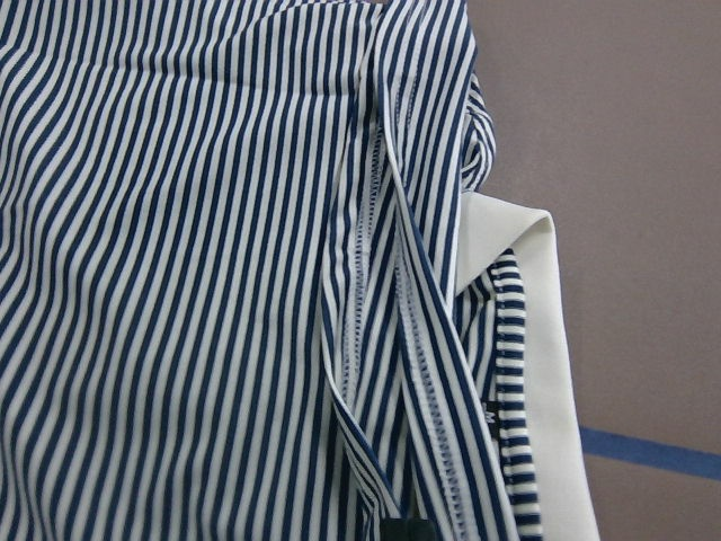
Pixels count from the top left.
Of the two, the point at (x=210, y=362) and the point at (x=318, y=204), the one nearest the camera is the point at (x=210, y=362).
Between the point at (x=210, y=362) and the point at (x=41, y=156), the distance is 121mm.
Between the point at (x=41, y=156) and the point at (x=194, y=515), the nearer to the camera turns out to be the point at (x=194, y=515).
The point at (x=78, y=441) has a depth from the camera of 183mm.
